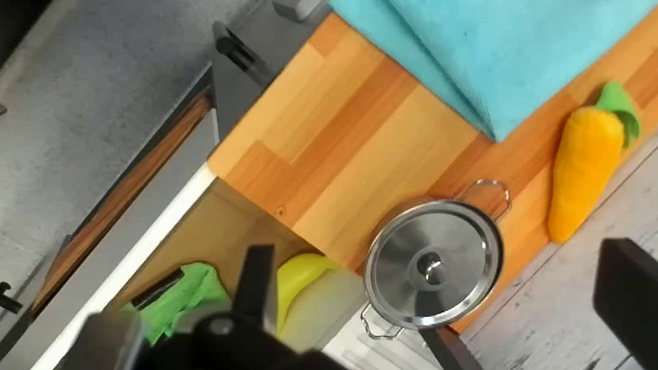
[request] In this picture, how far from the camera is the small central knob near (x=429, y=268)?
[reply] 0.420 m
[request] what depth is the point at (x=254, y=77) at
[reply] 0.485 m
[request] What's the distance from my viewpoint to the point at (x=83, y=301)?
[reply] 0.447 m
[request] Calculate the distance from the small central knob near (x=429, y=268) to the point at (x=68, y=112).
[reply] 0.712 m
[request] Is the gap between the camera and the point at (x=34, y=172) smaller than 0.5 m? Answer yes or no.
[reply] no
